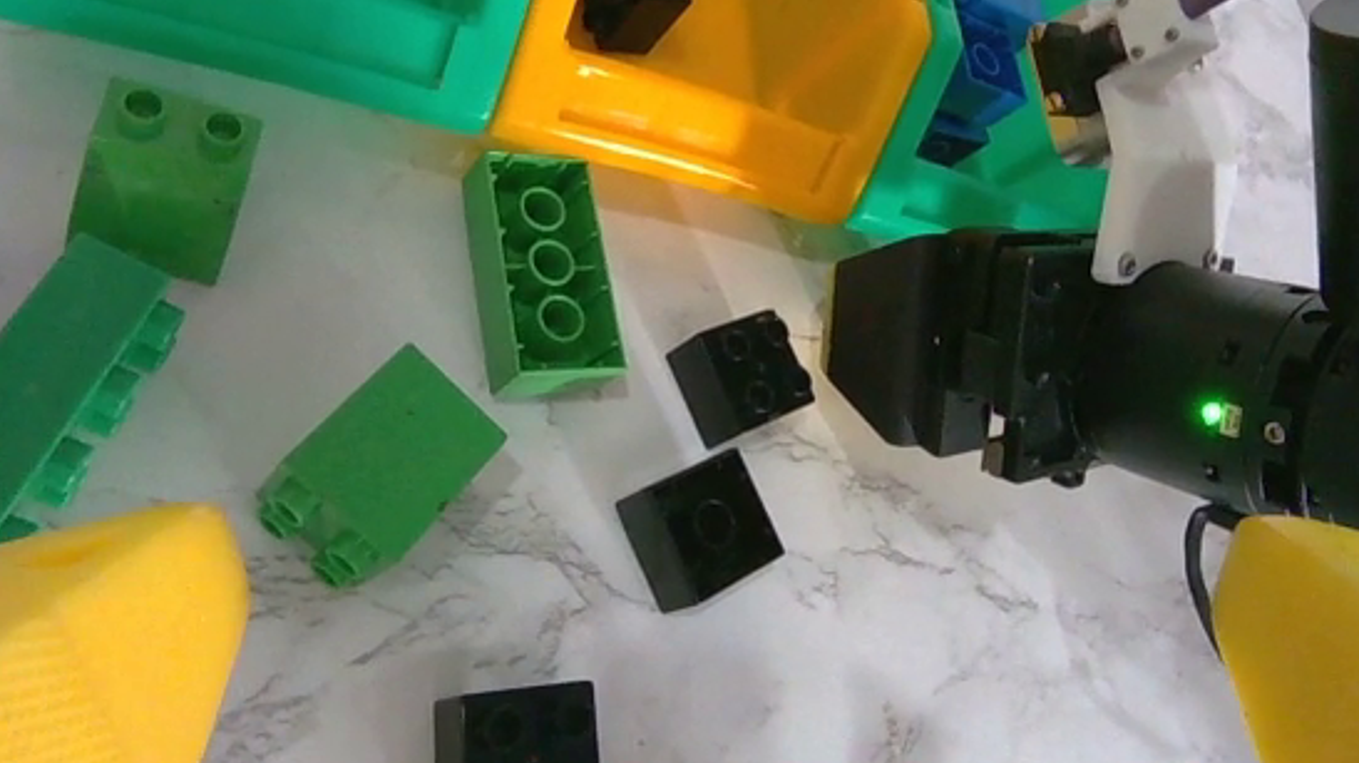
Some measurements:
(1) If the green lego located at x=406, y=443 were pulled directly toward the long green brick located at x=58, y=376, would it move to the right or left in the image?
Solution: left
(2) With the camera looking straight north, which compass direction, east or west, leads from the long green brick located at x=58, y=376 toward the green lego located at x=406, y=443?
Solution: east
